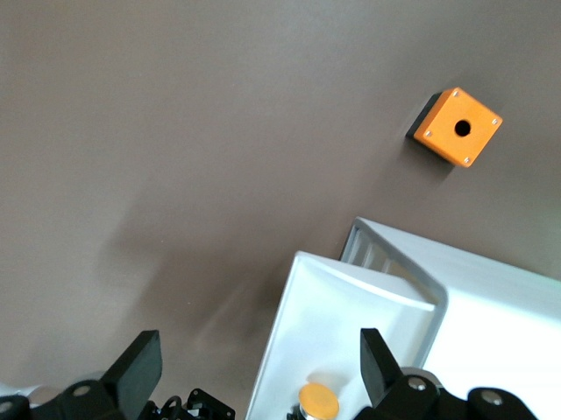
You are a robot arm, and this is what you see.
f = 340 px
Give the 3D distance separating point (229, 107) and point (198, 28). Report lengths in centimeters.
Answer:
~11.0 cm
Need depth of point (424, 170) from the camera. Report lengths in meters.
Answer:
~0.502 m
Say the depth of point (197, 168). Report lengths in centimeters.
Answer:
~49.8 cm
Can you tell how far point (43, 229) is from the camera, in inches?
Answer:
~20.3 in
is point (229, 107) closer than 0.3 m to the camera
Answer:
no
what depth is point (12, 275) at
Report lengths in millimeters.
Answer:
~531 mm
